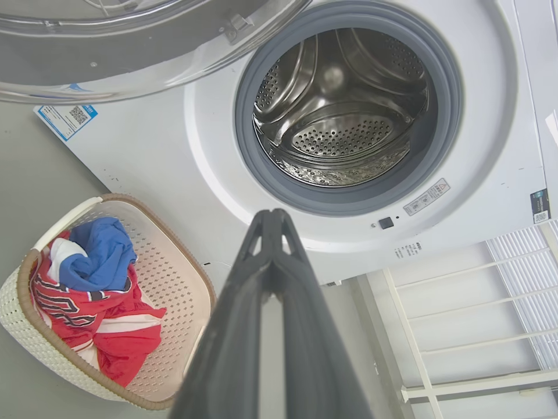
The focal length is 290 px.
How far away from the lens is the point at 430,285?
1816 mm

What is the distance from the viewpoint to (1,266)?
40.3 centimetres

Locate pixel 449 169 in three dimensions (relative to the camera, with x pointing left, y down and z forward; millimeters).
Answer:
(-283, -67, 469)

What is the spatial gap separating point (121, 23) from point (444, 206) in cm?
53.6

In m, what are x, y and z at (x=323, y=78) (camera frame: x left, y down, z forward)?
(-0.121, -0.358, 0.765)

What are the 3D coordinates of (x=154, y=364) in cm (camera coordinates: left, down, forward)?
(22.0, 27.3, 49.8)

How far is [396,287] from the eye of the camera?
191.2 cm

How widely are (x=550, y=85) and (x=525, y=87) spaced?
37mm

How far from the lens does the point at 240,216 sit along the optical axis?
0.568 m

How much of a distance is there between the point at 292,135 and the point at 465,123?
20.30 inches

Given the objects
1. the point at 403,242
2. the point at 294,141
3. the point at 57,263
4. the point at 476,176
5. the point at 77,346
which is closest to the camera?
the point at 57,263

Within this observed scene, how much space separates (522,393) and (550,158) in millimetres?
1702

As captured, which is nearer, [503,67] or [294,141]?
[503,67]

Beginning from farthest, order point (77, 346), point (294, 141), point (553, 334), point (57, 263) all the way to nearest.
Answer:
point (553, 334) → point (294, 141) → point (77, 346) → point (57, 263)

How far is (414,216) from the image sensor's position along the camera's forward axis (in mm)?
531

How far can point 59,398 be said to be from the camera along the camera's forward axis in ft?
1.364

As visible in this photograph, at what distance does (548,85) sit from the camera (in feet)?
1.233

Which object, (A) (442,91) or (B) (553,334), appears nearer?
(A) (442,91)

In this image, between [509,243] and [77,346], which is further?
[509,243]

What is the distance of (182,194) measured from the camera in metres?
0.551

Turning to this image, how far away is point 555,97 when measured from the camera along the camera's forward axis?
38.4 centimetres

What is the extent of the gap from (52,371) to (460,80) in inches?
29.06

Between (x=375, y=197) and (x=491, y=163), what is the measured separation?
0.186 metres
